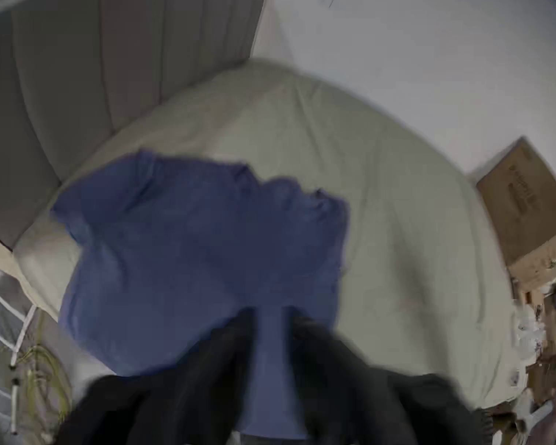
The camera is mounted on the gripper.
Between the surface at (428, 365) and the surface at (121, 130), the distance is 69 centimeters.
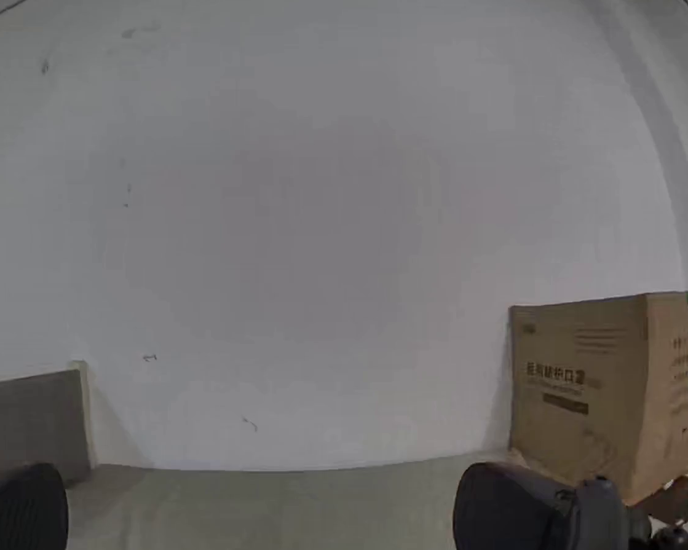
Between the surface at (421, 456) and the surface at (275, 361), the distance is 59 centimeters.
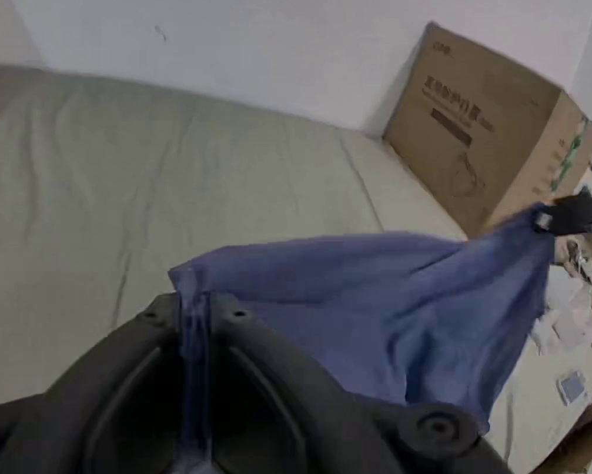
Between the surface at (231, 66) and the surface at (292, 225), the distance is 57 centimeters.
